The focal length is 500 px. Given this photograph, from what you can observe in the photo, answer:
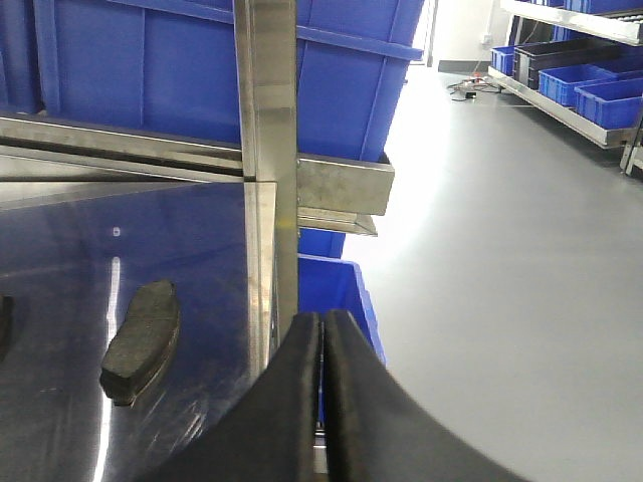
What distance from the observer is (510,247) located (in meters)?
2.23

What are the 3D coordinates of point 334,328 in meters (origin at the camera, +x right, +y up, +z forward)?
(0.003, -0.022, 0.106)

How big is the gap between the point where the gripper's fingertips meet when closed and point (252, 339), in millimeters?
232

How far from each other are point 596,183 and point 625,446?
6.293 feet

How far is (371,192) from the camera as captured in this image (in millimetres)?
675

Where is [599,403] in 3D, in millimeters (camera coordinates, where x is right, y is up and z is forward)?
(804, -515, 1450)

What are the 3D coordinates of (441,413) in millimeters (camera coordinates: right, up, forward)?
(337, -529, 1405)

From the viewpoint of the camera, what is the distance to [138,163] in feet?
1.99

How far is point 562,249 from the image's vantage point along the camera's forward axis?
222.9 centimetres

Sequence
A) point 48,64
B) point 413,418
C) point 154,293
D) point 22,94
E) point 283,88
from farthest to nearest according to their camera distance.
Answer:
1. point 22,94
2. point 48,64
3. point 283,88
4. point 154,293
5. point 413,418

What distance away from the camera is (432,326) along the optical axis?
1.73 metres

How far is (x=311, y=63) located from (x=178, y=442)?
1.609 ft

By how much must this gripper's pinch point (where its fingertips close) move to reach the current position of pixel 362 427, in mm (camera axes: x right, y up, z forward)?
(6, 1, -49)

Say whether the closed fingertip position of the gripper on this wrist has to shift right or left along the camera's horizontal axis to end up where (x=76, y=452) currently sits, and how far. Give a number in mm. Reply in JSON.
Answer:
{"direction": "left", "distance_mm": 128}

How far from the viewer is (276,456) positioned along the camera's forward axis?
0.06m

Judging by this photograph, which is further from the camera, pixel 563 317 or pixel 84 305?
pixel 563 317

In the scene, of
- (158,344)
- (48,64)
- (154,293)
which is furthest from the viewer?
(48,64)

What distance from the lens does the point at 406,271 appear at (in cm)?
203.5

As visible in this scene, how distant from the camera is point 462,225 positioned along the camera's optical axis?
2.41 metres

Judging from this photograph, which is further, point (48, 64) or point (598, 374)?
point (598, 374)

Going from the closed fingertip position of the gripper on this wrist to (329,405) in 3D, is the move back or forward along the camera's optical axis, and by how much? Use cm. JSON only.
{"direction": "back", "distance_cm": 2.1}

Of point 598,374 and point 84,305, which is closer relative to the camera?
point 84,305

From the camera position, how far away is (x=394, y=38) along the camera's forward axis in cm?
62.7

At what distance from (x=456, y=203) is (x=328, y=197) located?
2.07m

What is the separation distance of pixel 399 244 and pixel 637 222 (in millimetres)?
1221

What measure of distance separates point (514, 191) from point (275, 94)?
248.8cm

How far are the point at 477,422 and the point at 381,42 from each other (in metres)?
1.14
